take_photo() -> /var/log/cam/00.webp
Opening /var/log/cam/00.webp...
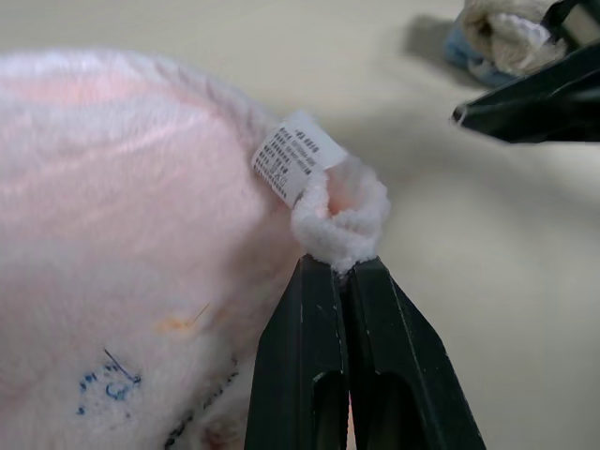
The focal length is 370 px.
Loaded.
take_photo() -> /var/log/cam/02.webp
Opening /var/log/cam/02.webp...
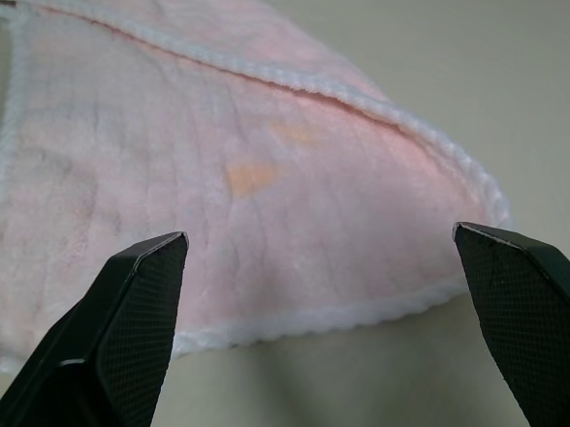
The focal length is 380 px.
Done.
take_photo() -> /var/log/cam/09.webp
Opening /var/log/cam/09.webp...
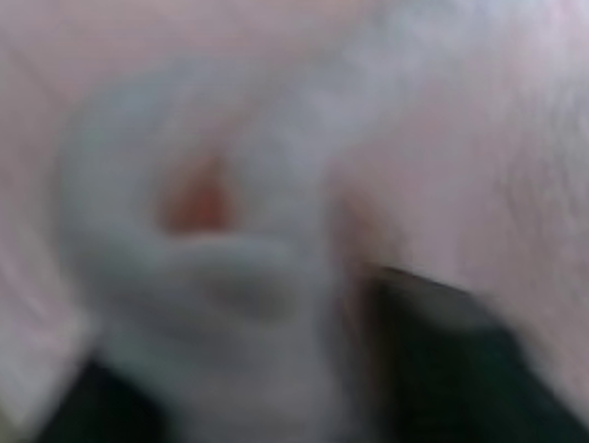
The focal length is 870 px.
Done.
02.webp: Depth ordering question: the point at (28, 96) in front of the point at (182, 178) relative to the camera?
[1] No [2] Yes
[1]

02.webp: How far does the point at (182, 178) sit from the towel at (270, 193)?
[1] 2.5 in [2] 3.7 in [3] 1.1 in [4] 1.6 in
[4]

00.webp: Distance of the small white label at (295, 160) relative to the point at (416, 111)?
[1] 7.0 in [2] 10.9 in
[1]

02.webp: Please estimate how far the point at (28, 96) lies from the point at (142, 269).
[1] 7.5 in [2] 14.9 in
[1]

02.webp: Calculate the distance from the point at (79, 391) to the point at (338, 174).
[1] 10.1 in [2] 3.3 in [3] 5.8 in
[3]

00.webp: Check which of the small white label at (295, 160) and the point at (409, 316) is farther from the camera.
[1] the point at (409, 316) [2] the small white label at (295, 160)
[2]

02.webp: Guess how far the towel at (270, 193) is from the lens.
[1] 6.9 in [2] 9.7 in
[1]

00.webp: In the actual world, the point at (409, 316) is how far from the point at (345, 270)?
0.6 in

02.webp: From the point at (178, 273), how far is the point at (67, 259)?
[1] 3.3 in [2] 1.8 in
[1]

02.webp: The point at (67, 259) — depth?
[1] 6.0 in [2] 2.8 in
[1]

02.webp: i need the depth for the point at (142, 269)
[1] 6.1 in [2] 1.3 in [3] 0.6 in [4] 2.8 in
[4]

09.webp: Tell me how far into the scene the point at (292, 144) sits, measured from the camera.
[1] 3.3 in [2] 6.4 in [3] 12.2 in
[1]

